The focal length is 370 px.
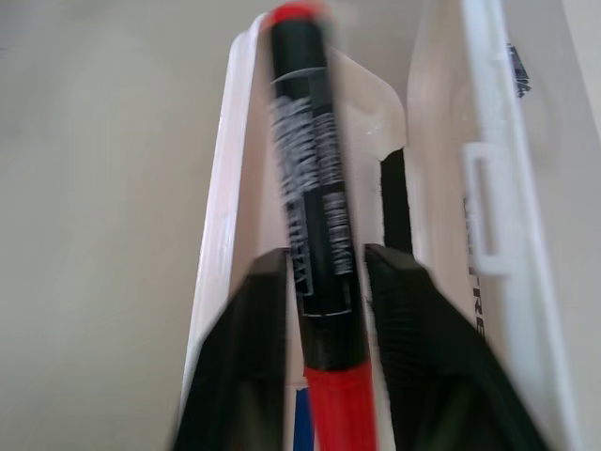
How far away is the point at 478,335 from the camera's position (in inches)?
2.61

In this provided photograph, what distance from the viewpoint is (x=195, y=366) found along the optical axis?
66 mm

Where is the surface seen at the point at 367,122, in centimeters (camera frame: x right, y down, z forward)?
(4.4, -6.3, 22.7)

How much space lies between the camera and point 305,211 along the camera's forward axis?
0.10 m

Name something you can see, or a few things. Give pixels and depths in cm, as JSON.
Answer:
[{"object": "red marker", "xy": [315, 226], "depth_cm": 9.7}]

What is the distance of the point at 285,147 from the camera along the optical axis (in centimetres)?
9.9

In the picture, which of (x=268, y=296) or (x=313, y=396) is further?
(x=313, y=396)

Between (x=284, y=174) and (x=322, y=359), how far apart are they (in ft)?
0.17

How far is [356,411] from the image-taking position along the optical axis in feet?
0.33

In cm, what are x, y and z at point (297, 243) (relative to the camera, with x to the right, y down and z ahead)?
(0.0, 0.5, 9.9)

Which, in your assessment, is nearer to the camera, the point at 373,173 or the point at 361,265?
the point at 361,265

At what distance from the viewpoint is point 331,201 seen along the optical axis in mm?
97

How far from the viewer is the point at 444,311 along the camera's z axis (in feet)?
0.23

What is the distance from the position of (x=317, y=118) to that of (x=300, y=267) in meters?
0.04

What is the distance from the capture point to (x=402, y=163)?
8.87 inches

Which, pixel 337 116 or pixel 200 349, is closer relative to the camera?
pixel 200 349

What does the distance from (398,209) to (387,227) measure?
0.01 meters

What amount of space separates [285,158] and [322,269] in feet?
0.10
